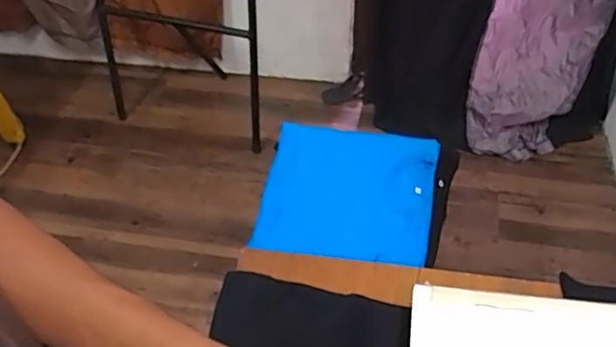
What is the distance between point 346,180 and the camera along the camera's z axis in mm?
1235

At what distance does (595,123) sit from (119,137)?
175.4 cm

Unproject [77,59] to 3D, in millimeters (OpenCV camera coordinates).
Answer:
(-951, -469, 2424)

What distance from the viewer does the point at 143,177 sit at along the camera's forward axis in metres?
2.010

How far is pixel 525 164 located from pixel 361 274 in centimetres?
140.4

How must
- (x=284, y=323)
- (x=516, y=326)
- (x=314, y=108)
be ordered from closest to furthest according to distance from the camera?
1. (x=516, y=326)
2. (x=284, y=323)
3. (x=314, y=108)

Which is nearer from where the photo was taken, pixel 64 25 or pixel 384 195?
pixel 384 195

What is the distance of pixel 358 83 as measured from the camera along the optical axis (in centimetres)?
225.9

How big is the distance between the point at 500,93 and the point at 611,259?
2.175 ft

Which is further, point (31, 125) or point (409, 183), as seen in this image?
point (31, 125)

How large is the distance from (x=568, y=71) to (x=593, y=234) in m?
0.578

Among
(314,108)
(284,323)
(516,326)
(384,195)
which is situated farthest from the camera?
(314,108)

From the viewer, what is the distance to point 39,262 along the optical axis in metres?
0.383

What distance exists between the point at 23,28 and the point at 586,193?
2.124 meters

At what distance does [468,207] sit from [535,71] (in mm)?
556

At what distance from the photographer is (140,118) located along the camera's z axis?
2.233 meters

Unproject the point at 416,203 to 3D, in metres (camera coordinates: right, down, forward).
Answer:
(0.216, 0.060, 1.169)

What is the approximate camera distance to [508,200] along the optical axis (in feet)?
6.255

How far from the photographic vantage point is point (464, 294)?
60.3 cm

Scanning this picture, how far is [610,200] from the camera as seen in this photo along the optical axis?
1.903m

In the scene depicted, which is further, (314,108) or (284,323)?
(314,108)

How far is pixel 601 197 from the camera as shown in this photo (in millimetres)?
1920

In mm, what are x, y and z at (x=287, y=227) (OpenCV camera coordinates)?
(-43, 115, 1241)
